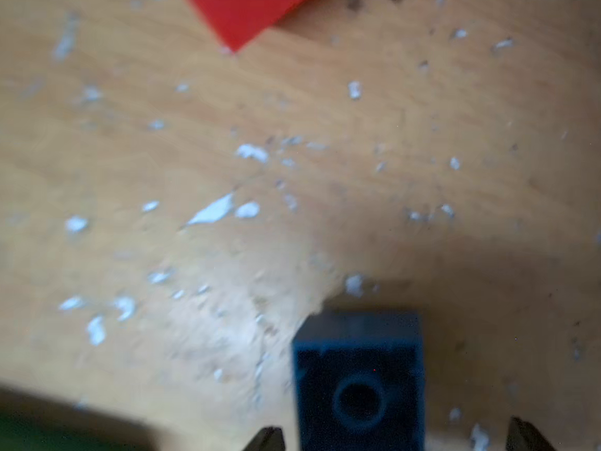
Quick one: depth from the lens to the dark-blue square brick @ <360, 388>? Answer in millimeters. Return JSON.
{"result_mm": 90}
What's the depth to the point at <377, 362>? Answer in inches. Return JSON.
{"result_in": 3.4}
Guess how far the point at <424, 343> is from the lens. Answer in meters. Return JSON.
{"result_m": 0.098}
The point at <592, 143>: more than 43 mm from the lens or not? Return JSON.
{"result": true}
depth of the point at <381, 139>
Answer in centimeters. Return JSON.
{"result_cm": 9.6}
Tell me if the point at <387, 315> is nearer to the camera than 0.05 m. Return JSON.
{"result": false}
